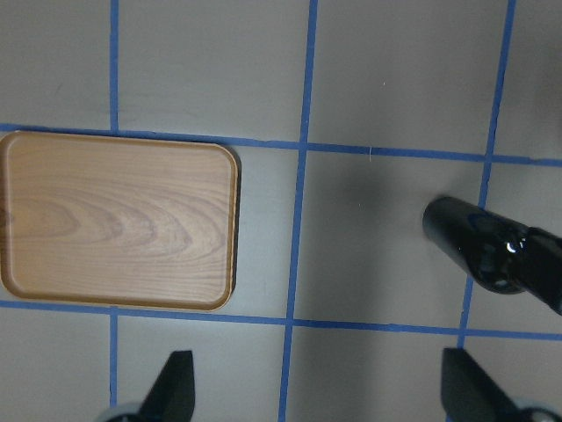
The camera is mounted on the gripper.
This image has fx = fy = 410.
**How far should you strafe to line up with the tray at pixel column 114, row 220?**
23.5 cm to the left

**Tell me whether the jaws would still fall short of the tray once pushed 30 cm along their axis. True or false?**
True

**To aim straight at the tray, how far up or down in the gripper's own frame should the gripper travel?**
0.7 cm up

